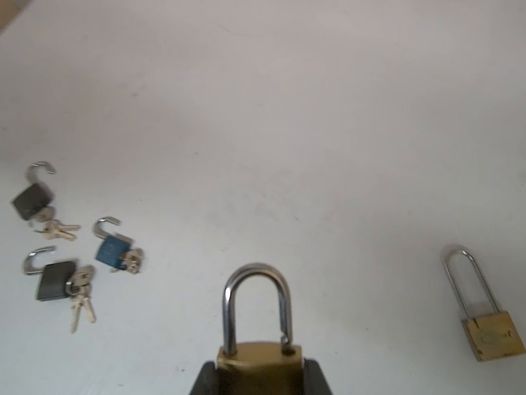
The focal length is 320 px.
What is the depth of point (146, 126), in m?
0.371
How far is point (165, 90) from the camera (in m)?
0.390
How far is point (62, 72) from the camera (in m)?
0.442
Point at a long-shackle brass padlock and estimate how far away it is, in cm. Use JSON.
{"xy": [261, 367], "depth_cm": 8.2}
